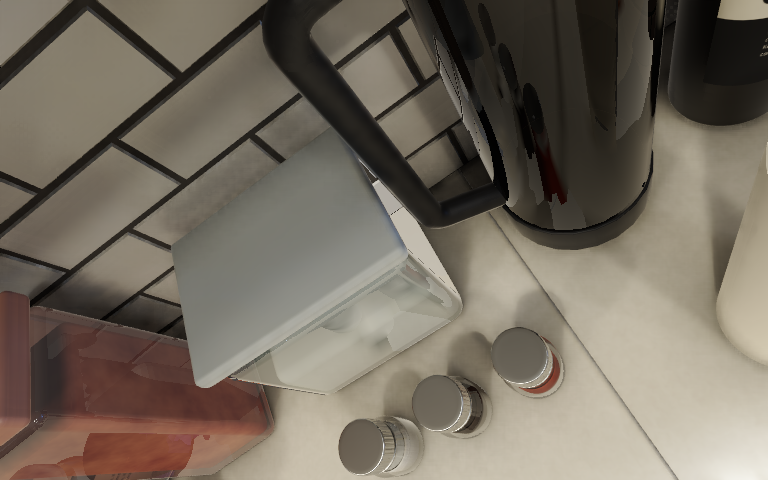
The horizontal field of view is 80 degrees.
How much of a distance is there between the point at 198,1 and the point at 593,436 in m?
0.32

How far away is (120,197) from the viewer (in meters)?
0.28

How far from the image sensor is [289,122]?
0.28 metres

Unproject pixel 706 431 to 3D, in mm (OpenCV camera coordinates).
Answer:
(180, 107, 256)

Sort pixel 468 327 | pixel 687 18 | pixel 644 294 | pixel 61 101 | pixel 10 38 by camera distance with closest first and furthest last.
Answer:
pixel 10 38 → pixel 61 101 → pixel 687 18 → pixel 644 294 → pixel 468 327

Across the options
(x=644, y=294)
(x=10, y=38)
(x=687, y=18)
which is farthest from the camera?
(x=644, y=294)

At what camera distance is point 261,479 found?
1.194 feet

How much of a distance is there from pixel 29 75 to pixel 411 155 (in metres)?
0.23

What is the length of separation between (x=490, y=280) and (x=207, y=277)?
0.20 meters

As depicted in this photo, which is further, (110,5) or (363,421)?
(363,421)

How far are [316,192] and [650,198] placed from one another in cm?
22.8

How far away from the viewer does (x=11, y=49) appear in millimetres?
197

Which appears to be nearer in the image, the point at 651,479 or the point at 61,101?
the point at 61,101

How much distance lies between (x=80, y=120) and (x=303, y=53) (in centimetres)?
14.0

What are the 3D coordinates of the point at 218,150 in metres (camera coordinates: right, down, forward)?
(-0.101, -0.054, 0.279)

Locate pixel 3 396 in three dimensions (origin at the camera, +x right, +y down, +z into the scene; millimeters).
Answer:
(-175, 72, 211)

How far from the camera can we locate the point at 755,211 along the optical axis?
0.15m

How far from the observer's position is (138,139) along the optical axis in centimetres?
25.2

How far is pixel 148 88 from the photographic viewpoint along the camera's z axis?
233mm

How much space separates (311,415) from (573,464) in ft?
0.64

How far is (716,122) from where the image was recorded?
12.07 inches

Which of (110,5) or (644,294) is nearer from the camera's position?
(110,5)

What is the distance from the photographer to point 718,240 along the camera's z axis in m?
0.29
